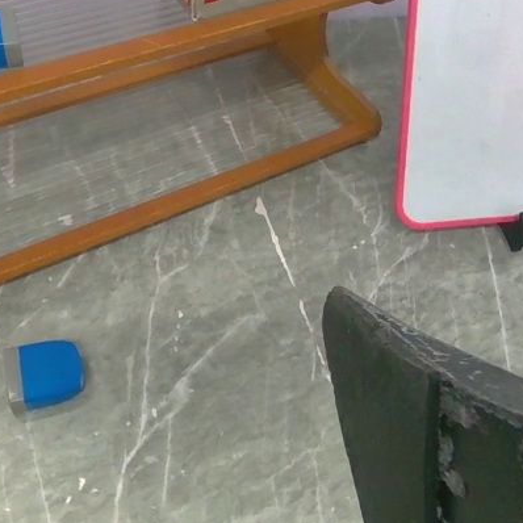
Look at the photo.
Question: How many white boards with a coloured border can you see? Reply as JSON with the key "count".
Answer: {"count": 1}

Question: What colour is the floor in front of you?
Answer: The floor is grey with white streaks.

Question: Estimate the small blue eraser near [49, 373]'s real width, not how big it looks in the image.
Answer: about 54 mm

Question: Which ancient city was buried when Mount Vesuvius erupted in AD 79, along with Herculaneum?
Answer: Pompeii

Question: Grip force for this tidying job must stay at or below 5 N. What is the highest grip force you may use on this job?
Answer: 5 N

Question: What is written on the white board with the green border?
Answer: Its border is pink, and no writing is visible.

